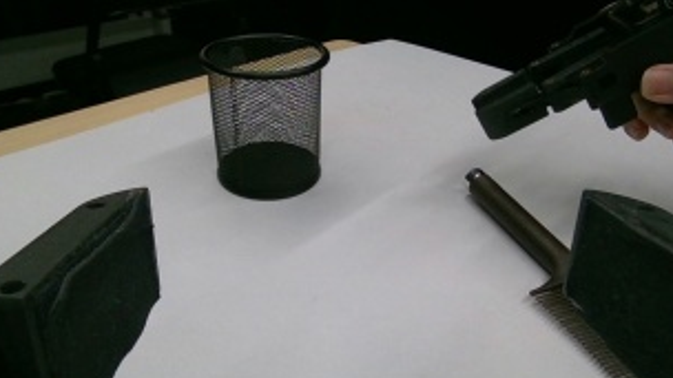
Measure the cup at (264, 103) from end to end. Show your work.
True size: about 12.7 cm
Edge pixels: (264, 34), (264, 197)
Size in pixels = 197 - 34 = 163 px
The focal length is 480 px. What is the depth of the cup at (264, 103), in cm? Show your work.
Distance from the camera = focal length * true size / size in pixels = 480 * 12.7 / 163 = 37.4 cm
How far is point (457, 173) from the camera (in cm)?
40.7
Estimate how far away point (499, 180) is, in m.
0.400
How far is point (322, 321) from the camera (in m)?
0.270
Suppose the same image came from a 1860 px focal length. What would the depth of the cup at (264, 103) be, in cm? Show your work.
Distance from the camera = focal length * true size / size in pixels = 1860 * 12.7 / 163 = 144.9 cm
